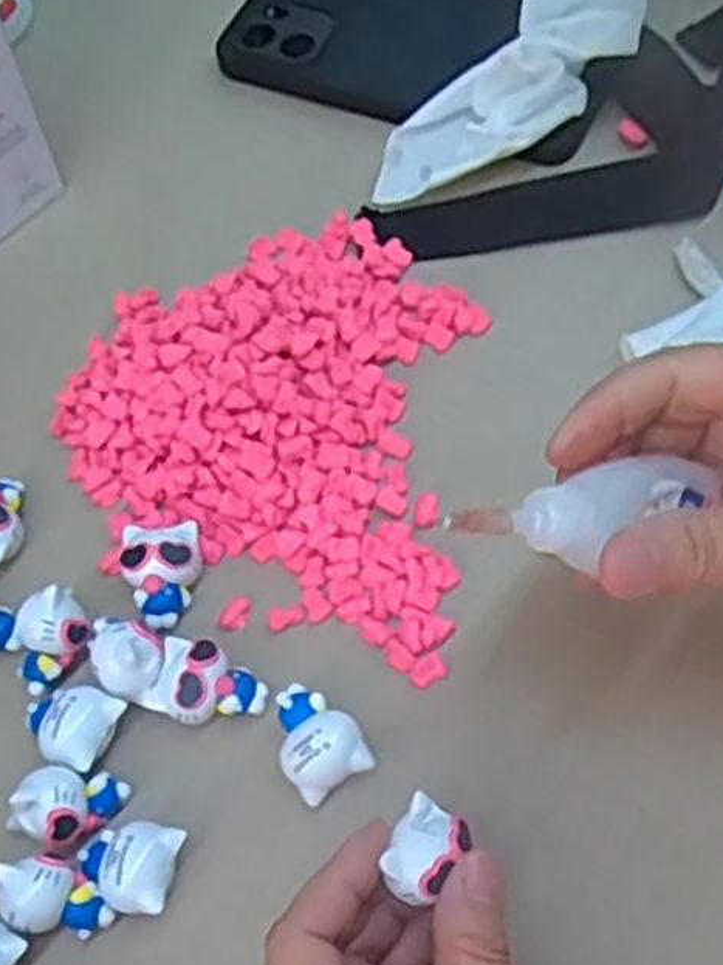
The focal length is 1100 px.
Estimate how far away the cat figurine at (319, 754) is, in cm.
33.2
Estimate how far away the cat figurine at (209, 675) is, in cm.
34.3
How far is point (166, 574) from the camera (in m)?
0.35
